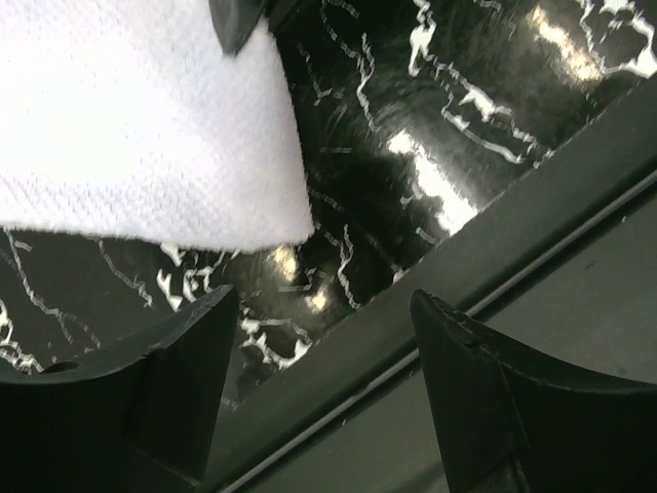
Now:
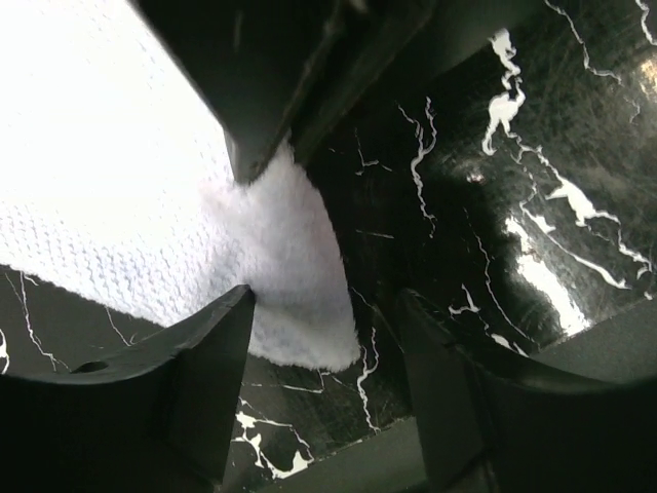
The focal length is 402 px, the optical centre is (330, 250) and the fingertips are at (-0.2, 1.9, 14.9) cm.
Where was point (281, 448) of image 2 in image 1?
[284, 341]
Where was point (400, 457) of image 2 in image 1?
[379, 329]
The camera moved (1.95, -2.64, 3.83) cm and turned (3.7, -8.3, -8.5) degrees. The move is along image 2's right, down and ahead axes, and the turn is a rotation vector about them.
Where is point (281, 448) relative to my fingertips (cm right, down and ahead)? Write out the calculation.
Match in image 1: (284, 341)
Lens distortion: small
Without the rotation = (284, 341) rotated by (-3.7, 8.3, 8.5) degrees = (327, 364)
Parallax in y = 364 - 448 = -84 px
Pixels from centre = 364 - 250 = 114 px
Depth = (focal length * move down - pixels from centre * move ahead) / parallax = (402 * (-2.64) - 114 * 3.83) / (-84) = (-1061.28 - 436.62) / (-84) = -1497.9 / (-84) = 17.8 cm
Right of the camera = (x - centre x) * depth / focal length = (281 - 330) * 17.8 / 402 = -2.2 cm
Down from the camera = (y - centre y) * depth / focal length = (448 - 250) * 17.8 / 402 = 8.8 cm
From the fingertips = (right, down, depth) - fingertips = (-2.2, 8.8, 17.8) - (-0.2, 1.9, 14.9) = (-2.0, 6.9, 2.9) cm
Is that point where the fingertips would close? no
